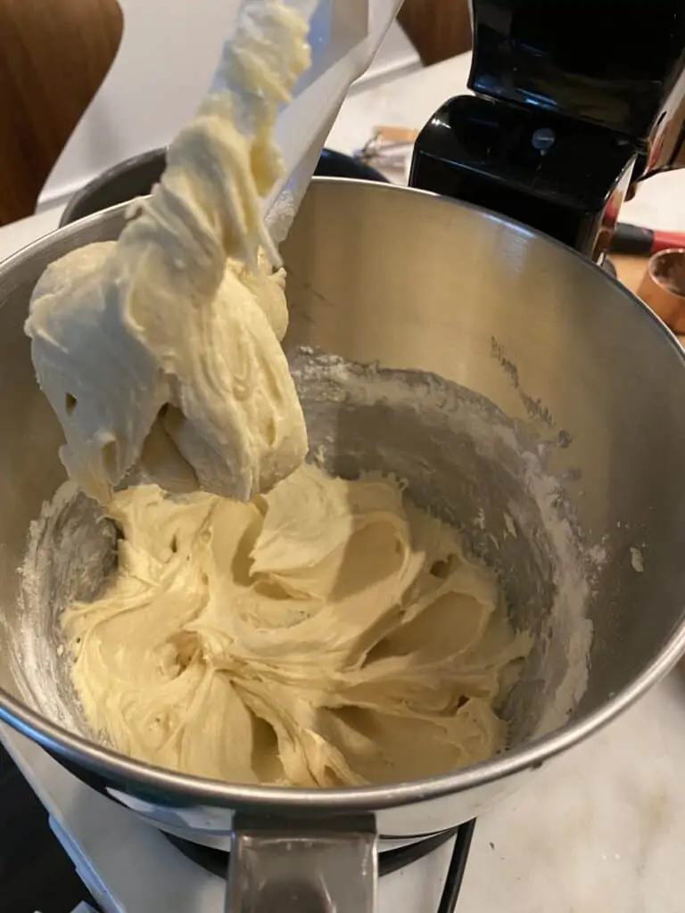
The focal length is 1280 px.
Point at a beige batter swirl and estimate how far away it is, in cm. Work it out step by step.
Position in the image: (293, 637)
Endpoints: (63, 622), (524, 652)
Size in pixels = sqrt((524 - 63)^2 + (652 - 622)^2) = 462 px
Physical size: about 16.0 cm
Distance from the camera = focal length * physical size / size in pixels = 1280 * 16.0 / 462 = 44.3 cm
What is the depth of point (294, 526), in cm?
48.1
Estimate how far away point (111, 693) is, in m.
0.417
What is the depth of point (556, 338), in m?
0.416
